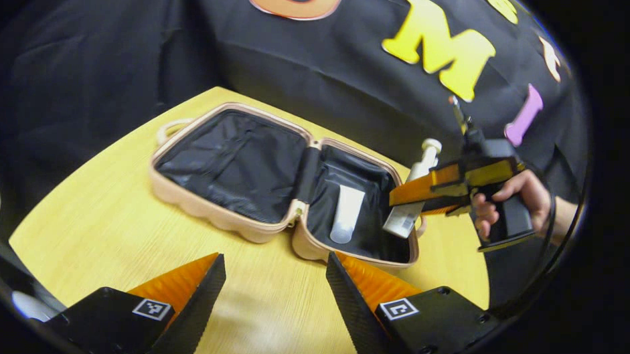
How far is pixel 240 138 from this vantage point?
13.80 inches

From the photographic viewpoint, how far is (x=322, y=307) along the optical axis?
239 millimetres

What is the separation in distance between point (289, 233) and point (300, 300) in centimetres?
11.5

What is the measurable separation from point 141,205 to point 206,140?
0.505 feet

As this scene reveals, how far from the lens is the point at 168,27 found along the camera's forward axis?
35.8cm

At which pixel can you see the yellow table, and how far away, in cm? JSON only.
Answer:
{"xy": [108, 226], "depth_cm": 16.2}

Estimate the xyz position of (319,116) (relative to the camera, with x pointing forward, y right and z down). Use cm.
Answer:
(61.4, 1.8, -20.6)

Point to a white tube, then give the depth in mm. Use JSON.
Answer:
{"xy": [347, 214], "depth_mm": 370}

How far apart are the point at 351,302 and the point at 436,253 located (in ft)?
1.48

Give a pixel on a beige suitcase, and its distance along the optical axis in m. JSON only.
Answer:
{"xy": [228, 219], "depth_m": 0.234}

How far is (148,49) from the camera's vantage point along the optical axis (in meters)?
0.36

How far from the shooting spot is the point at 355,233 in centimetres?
35.5

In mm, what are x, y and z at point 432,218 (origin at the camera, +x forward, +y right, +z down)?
(529, 339, 134)

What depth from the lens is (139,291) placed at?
2.47 inches

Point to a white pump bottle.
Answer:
[402,219]

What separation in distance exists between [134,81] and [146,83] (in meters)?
0.04

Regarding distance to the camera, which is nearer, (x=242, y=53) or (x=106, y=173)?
(x=106, y=173)

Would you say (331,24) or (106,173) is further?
(331,24)

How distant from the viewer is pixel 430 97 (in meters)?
0.52

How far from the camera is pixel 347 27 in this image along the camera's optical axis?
42.8cm
